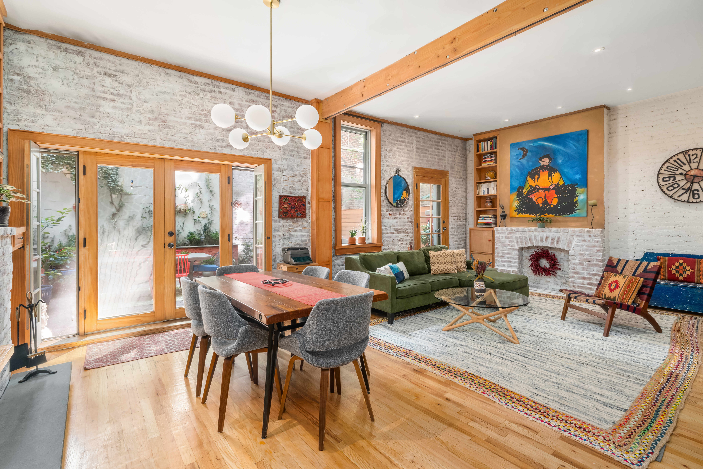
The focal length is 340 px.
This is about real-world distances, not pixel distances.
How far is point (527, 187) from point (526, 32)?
3688 millimetres

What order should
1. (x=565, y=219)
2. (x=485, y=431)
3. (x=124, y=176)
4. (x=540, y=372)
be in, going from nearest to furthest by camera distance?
(x=485, y=431)
(x=540, y=372)
(x=124, y=176)
(x=565, y=219)

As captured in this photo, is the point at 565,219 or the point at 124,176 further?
the point at 565,219

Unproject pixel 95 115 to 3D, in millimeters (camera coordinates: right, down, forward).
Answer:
(-2782, -1298, 3707)

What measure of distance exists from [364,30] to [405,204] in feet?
12.5

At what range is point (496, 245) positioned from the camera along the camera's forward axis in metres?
6.90

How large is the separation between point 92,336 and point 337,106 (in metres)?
4.21

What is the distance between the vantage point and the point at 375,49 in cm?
373

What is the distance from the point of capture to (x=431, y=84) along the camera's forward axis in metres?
4.62

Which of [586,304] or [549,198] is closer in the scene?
[586,304]

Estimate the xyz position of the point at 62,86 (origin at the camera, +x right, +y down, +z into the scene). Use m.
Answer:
(-3.01, -1.55, 3.55)

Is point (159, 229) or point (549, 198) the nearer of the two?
point (159, 229)

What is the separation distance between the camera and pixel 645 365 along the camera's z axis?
2987 millimetres

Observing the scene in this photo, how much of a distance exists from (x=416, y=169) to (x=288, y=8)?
4356mm

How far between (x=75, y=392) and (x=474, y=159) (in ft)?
24.2

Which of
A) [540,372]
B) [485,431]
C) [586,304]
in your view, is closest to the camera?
[485,431]

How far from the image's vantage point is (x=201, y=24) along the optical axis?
3.28 meters

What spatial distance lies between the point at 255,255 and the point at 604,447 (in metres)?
4.32

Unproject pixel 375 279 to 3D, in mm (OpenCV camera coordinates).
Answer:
(326, 599, 4553)

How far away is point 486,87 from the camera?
186 inches

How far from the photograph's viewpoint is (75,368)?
10.2ft

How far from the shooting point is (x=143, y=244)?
4.24 m

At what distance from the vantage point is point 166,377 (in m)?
2.93
